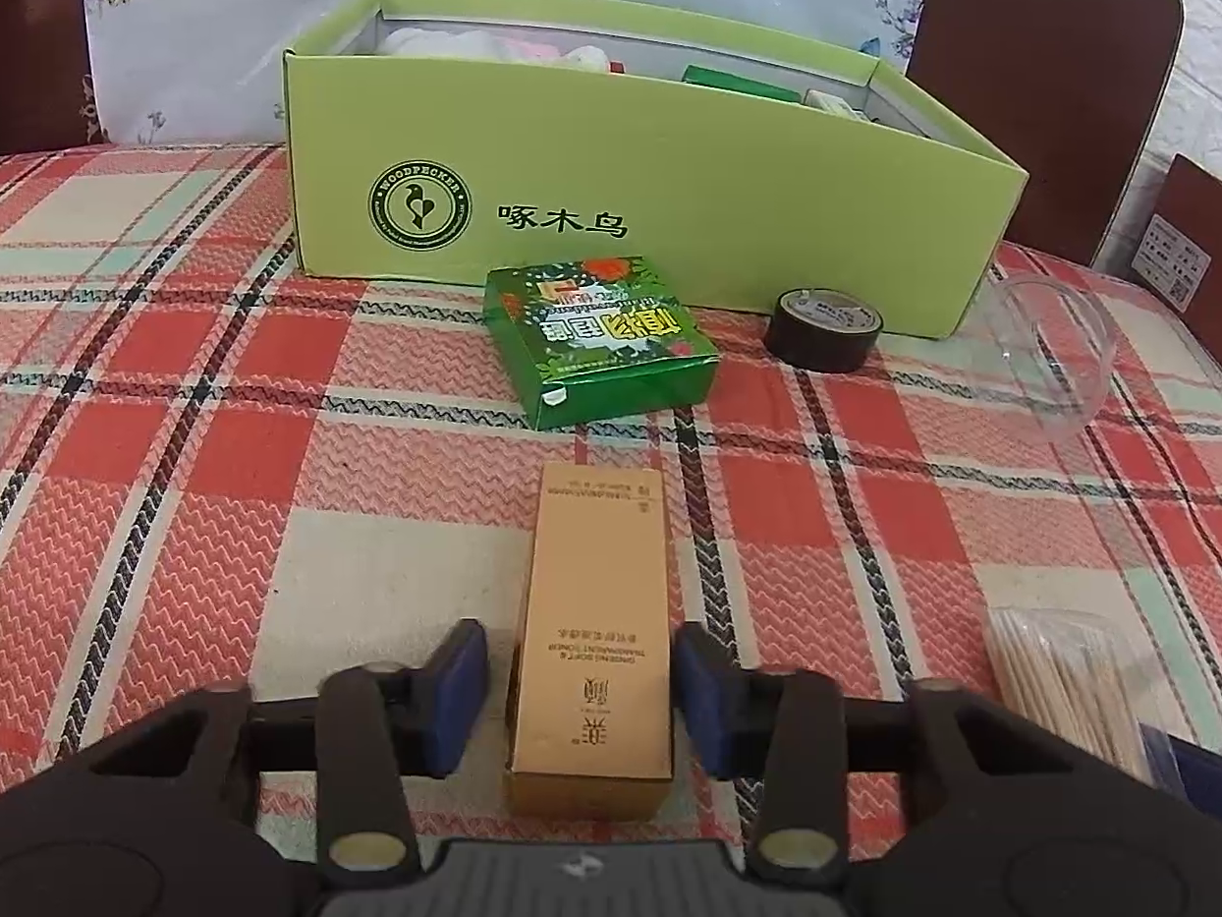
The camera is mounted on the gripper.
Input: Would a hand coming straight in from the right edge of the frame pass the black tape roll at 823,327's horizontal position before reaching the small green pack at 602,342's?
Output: yes
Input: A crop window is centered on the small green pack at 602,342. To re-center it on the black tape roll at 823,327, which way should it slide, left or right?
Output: right
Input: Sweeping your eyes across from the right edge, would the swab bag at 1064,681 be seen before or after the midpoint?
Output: before
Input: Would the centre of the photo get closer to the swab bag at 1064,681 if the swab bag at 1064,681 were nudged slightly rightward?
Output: no
